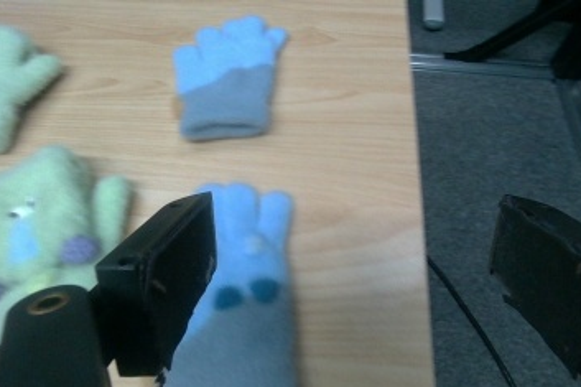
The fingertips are 3 in off the tabletop.
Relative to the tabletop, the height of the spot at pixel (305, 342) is 0 in.
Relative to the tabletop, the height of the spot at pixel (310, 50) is 0 in.
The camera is 7 in above the tabletop.
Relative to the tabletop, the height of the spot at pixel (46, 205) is 1 in.
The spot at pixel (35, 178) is 1 in above the tabletop.
